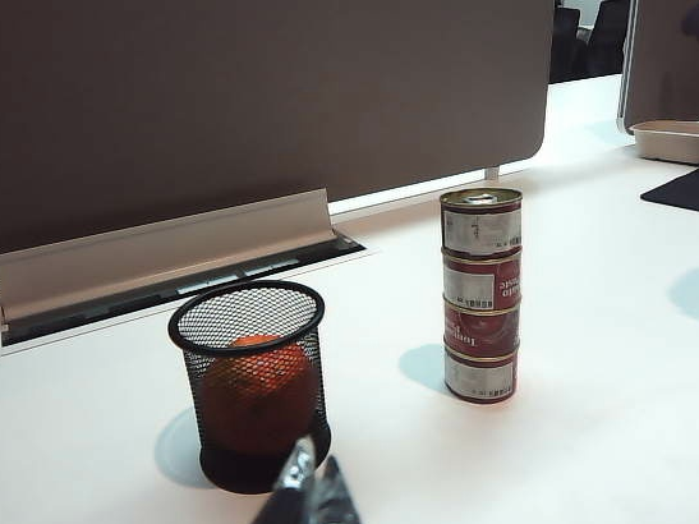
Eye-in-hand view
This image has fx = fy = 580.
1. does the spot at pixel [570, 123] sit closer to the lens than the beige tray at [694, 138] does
No
